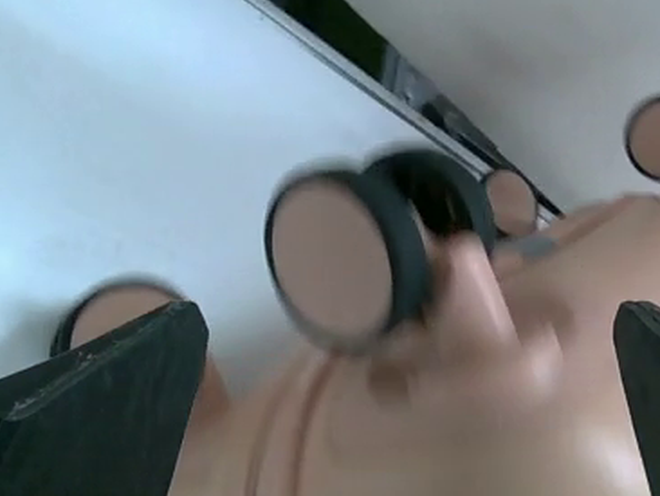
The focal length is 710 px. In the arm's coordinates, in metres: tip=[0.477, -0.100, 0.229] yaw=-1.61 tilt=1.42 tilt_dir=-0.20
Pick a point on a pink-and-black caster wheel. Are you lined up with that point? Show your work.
Pink-and-black caster wheel: pixel (343, 255)
Spot straight below the gripper: (32, 442)
Error right in the image ≈ -0.001 m
Error up in the image ≈ 0.020 m
Image right, in the arm's axes = (cos(yaw), sin(yaw)) = (cos(-1.61), sin(-1.61)) = (-0.039, -0.999)
Image up, in the arm's axes = (-sin(yaw), cos(yaw)) = (0.999, -0.039)
Move = error right × image right + error up × image up = -0.001 × (-0.039, -0.999) + 0.020 × (0.999, -0.039) = (0.020, 0.000) m
Goal = tip + move = (0.477, -0.100) + (0.020, 0.000) = (0.497, -0.100) m
Length of the move = √(0.020² + 0.000²) = 0.02000 m
Lined up (within 0.02 m)? 0.02000 ≥ 0.02, so no
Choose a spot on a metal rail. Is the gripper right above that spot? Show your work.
Metal rail: pixel (278, 11)
Spot straight below the gripper: (32, 442)
Error right in the image ≈ 0.084 m
Error up in the image ≈ 0.287 m
Image right, in the arm's axes = (cos(yaw), sin(yaw)) = (cos(-1.61), sin(-1.61)) = (-0.039, -0.999)
Image up, in the arm's axes = (-sin(yaw), cos(yaw)) = (0.999, -0.039)
Move = error right × image right + error up × image up = 0.084 × (-0.039, -0.999) + 0.287 × (0.999, -0.039) = (0.283, -0.095) m
Goal = tip + move = (0.477, -0.100) + (0.283, -0.095) = (0.760, -0.195) m
Length of the move = √(0.283² + (-0.095)²) = 0.299 m
Lined up (within 0.02 m)? 0.299 ≥ 0.02, so no
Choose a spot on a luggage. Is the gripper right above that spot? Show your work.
Luggage: pixel (574, 480)
Spot straight below the gripper: (32, 442)
Error right in the image ≈ 0.071 m
Error up in the image ≈ -0.027 m
Image right, in the arm's axes = (cos(yaw), sin(yaw)) = (cos(-1.61), sin(-1.61)) = (-0.039, -0.999)
Image up, in the arm's axes = (-sin(yaw), cos(yaw)) = (0.999, -0.039)
Move = error right × image right + error up × image up = 0.071 × (-0.039, -0.999) + (-0.027) × (0.999, -0.039) = (-0.030, -0.070) m
Goal = tip + move = (0.477, -0.100) + (-0.030, -0.070) = (0.447, -0.170) m
Length of the move = √((-0.030)² + (-0.070)²) = 0.076 m
Lined up (within 0.02 m)? 0.076 ≥ 0.02, so no
